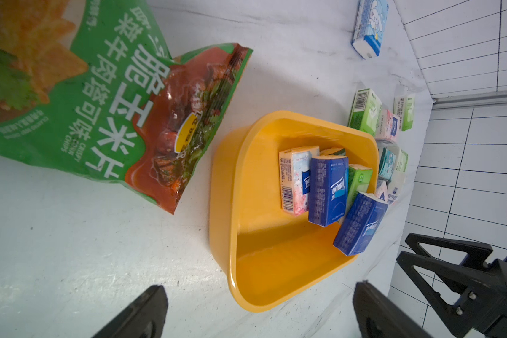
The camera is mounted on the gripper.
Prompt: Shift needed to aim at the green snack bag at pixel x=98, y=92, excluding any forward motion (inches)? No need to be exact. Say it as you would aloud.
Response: Left by three inches, then up by three inches

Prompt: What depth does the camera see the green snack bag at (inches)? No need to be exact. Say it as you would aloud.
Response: Four inches

